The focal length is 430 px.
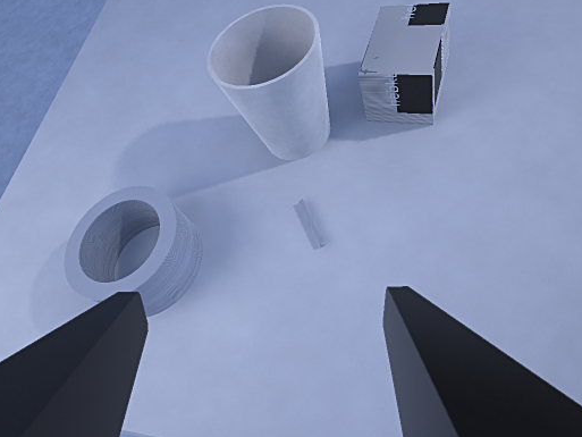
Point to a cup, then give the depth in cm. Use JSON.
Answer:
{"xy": [266, 57], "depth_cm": 38.6}

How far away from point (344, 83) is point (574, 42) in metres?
0.201

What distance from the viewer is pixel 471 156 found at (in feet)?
1.165

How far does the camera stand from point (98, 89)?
1.821ft

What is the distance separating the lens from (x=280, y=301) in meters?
0.340

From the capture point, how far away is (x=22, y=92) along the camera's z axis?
1.971 meters

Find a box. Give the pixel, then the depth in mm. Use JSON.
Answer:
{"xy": [406, 64], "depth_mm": 345}

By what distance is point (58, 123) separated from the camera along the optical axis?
0.544 m

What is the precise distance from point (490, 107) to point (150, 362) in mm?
354

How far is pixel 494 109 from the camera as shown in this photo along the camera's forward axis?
371mm

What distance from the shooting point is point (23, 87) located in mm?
1987

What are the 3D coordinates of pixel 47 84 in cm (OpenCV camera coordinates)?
(-109.8, -60.2, 194.2)

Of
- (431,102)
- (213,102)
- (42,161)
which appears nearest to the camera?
(431,102)

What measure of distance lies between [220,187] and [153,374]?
0.174 metres

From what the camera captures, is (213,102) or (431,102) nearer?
(431,102)

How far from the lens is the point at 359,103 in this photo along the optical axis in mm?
417

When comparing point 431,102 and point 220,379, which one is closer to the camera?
point 220,379

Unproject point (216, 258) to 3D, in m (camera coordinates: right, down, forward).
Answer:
(-0.065, 0.035, 0.377)

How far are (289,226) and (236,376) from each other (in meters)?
0.128
